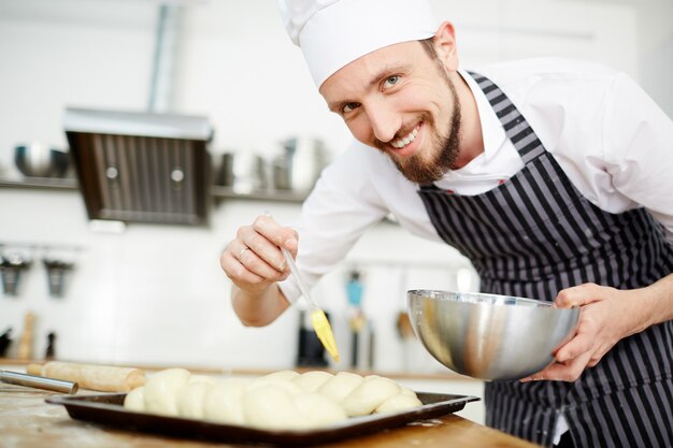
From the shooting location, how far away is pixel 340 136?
325cm

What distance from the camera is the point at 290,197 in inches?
113

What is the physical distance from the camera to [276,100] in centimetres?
323

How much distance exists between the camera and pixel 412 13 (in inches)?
45.7

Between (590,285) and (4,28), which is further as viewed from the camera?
(4,28)

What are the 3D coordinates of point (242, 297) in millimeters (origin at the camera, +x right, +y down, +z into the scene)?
(-228, 177, 1308)

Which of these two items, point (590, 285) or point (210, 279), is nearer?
point (590, 285)

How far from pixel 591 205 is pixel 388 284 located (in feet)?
6.59

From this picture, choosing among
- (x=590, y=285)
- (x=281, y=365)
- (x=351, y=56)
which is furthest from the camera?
(x=281, y=365)

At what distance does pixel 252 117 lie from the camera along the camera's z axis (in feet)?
10.5

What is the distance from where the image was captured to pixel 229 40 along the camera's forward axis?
327cm

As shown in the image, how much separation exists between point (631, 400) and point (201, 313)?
2331 mm

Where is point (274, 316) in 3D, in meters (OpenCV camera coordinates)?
(-0.16, 0.24, 1.41)

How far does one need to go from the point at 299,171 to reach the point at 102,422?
2193 mm

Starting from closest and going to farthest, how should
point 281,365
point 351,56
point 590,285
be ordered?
point 590,285
point 351,56
point 281,365

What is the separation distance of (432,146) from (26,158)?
7.88 ft

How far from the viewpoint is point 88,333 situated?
9.68 feet

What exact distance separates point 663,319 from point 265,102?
2.58 m

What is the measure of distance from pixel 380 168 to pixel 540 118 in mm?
412

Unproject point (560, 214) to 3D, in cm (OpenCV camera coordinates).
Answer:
(49, -2, 118)

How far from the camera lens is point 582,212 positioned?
1186mm

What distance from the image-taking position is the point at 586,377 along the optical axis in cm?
118

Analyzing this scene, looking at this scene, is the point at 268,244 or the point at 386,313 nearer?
the point at 268,244
